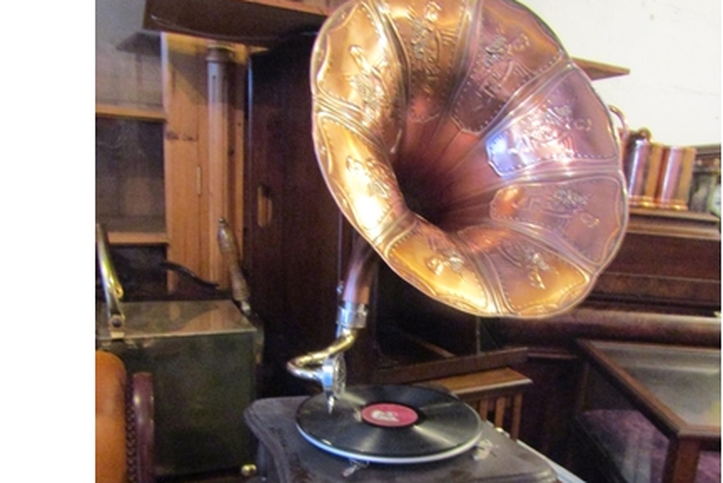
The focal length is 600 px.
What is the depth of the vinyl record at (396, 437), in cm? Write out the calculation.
Edge pixels: (296, 425), (482, 425)
Physical size ≈ 25.6 cm
Apparent size = 482 − 296 = 186 px
Depth = focal length × physical size ÷ apparent size = 600 × 25.6 ÷ 186 = 82.6 cm
